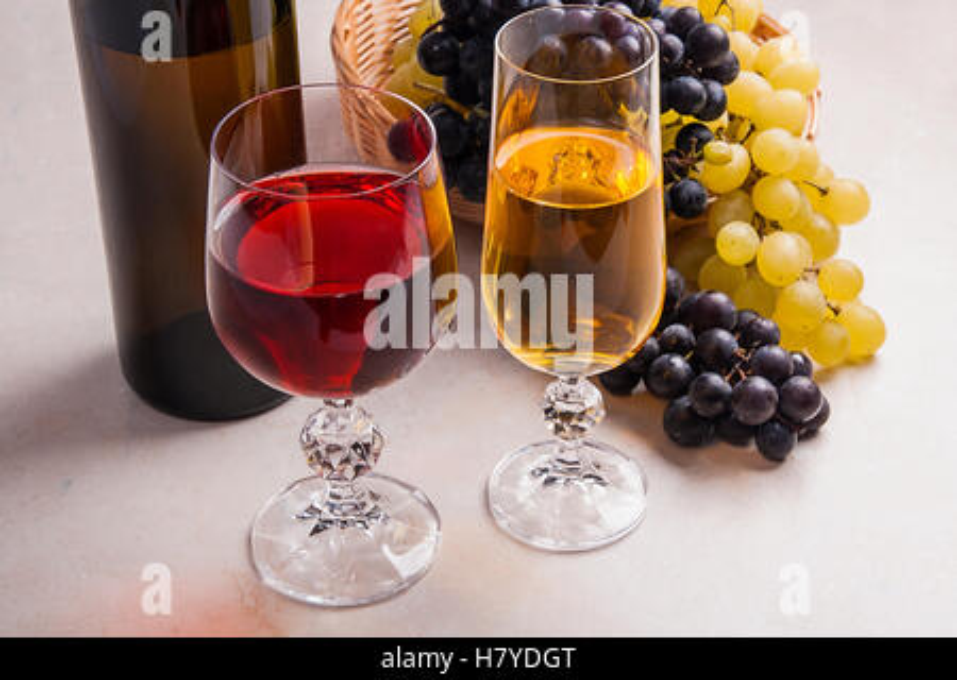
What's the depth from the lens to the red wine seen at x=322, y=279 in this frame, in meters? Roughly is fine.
Approximately 0.64 m
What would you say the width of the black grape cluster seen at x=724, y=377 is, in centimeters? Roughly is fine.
Approximately 7 cm
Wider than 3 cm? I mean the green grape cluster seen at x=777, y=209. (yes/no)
Yes
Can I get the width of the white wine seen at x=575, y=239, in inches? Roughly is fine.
Approximately 2 in
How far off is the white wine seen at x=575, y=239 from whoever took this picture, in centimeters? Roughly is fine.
Approximately 66 cm
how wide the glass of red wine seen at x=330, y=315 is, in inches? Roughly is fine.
Approximately 3 in
